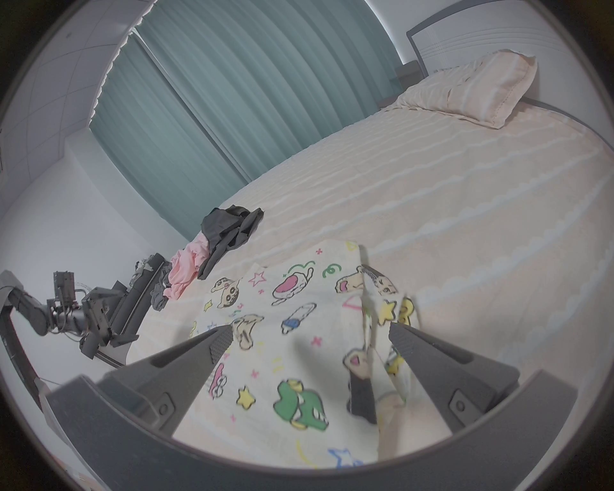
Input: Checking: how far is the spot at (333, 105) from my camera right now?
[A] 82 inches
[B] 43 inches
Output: B
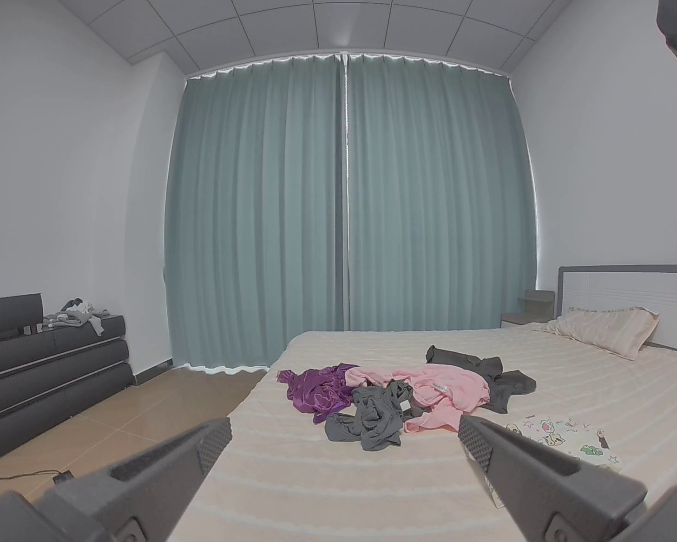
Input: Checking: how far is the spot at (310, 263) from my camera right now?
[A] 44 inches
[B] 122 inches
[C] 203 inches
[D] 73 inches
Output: D
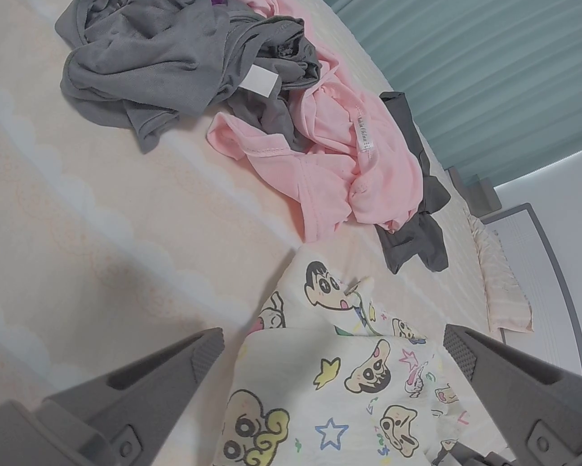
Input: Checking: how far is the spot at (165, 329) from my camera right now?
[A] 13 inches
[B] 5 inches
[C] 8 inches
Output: B
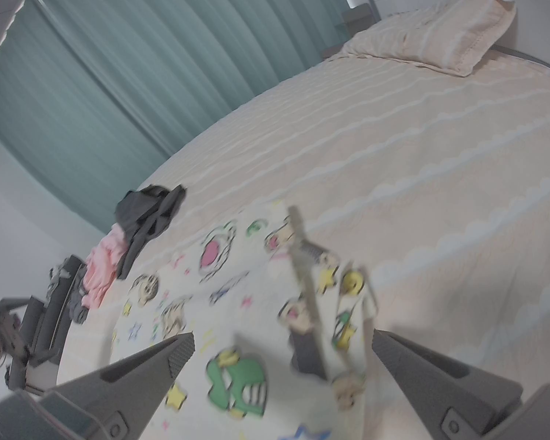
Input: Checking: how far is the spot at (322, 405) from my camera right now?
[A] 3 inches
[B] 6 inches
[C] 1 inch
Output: A
